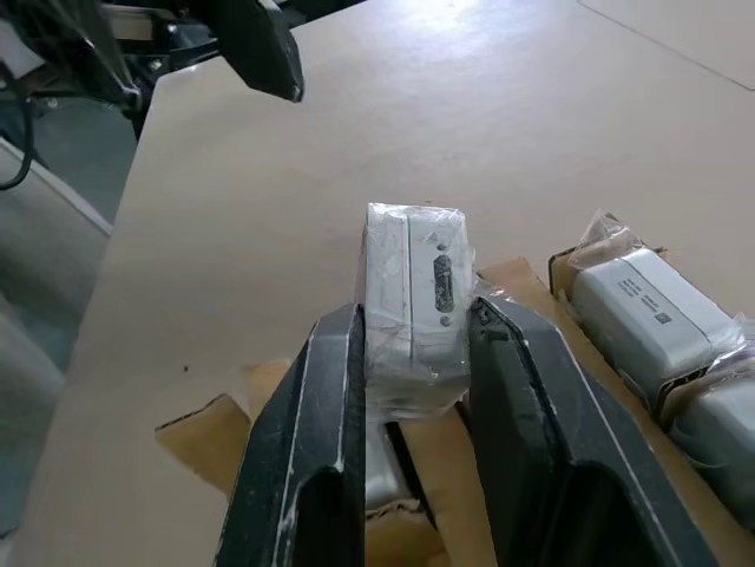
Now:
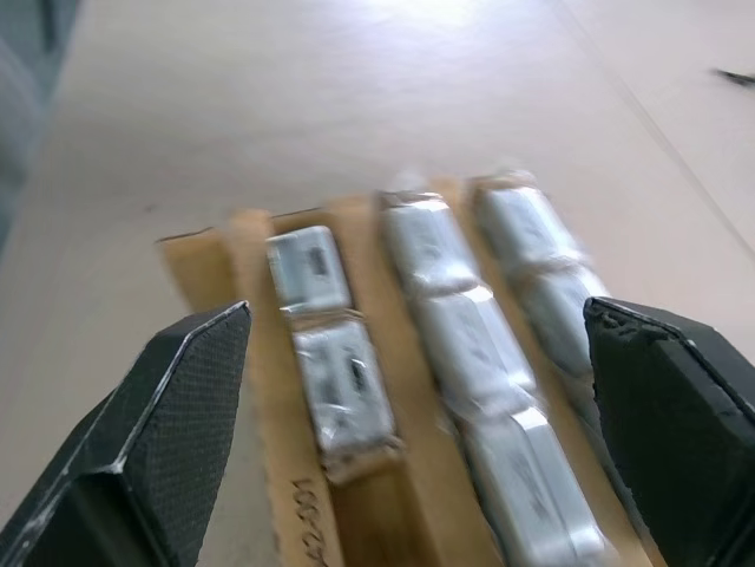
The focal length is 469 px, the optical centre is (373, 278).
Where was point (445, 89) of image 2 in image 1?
[498, 148]
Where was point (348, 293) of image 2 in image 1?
[403, 462]
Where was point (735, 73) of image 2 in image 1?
out of view
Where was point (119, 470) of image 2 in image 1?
on the gripper
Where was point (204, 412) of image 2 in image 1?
on the gripper
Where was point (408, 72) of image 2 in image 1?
[452, 142]
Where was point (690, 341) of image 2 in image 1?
on the gripper
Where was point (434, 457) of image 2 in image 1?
out of view
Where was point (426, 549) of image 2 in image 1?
out of view
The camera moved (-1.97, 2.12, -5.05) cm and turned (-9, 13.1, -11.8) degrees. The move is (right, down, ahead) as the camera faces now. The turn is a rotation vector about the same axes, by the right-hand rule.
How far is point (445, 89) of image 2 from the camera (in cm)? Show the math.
Same point in image 1: (498, 148)
Lens distortion: small
Corrected for the turn = (498, 148) rotated by (9, -13.1, 11.8) degrees = (424, 90)
Shift in x = 424 − 445 = -21 px
Pixels from centre = 424 − 373 = 51 px
Depth = (focal length × move right − pixels from centre × move ahead) / shift = (469 × (-1.97) − 51 × (-5.05)) / (-21) = (-923.93 − (-257.55)) / (-21) = -666.38 / (-21) = 31.7 cm
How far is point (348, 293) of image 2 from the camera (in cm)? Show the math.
Same point in image 1: (403, 462)
Lens distortion: small
Corrected for the turn = (403, 462) rotated by (9, -13.1, 11.8) degrees = (267, 375)
Shift in y = 375 − 293 = 82 px
Pixels from centre = 375 − 278 = 97 px
Depth = (focal length × move down − pixels from centre × move ahead) / shift = (469 × 2.12 − 97 × (-5.05)) / 82 = (994.28 − (-489.85)) / 82 = 1484.13 / 82 = 18.1 cm
